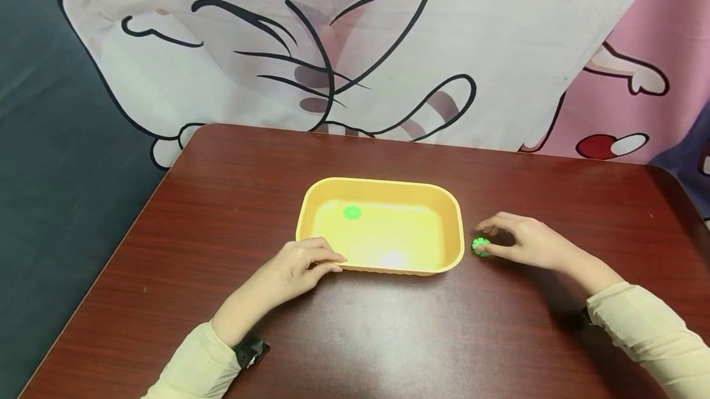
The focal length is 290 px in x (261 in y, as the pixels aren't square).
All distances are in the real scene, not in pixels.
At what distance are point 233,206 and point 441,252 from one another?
369 millimetres

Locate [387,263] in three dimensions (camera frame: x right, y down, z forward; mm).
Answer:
(50, 112, 456)

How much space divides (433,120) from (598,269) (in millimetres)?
373

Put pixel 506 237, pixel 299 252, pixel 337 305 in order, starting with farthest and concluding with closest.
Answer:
pixel 506 237, pixel 337 305, pixel 299 252

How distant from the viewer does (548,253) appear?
38.9 centimetres

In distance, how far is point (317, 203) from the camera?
467mm

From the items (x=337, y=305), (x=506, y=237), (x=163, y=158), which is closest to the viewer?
(x=337, y=305)

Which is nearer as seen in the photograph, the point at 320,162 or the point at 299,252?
the point at 299,252

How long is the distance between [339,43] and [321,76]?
0.235 ft

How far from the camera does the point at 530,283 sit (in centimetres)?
45.4

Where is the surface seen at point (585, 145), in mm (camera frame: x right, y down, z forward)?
(462, -121, 580)

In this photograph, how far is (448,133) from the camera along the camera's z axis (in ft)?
1.944

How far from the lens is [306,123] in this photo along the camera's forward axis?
2.022 ft

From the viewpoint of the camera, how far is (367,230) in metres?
0.494

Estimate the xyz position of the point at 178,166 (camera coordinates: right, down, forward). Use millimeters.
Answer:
(-352, -72, 581)

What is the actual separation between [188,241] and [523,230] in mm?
521

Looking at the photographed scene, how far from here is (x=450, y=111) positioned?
1.791 feet

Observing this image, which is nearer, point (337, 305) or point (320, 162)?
point (337, 305)

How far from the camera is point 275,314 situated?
1.382 feet

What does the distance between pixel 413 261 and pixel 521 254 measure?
0.152m

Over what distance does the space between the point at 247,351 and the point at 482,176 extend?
1.673ft

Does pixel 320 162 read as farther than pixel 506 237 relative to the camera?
Yes

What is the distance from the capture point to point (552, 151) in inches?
23.71
